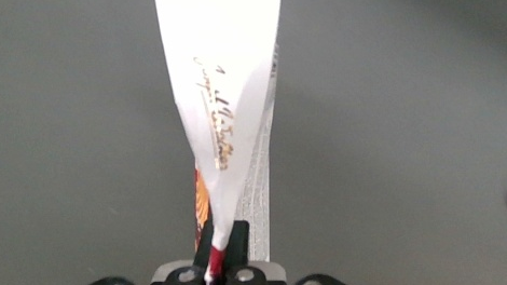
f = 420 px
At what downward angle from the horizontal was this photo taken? Roughly 72 deg
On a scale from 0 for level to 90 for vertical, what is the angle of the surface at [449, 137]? Roughly 0 deg
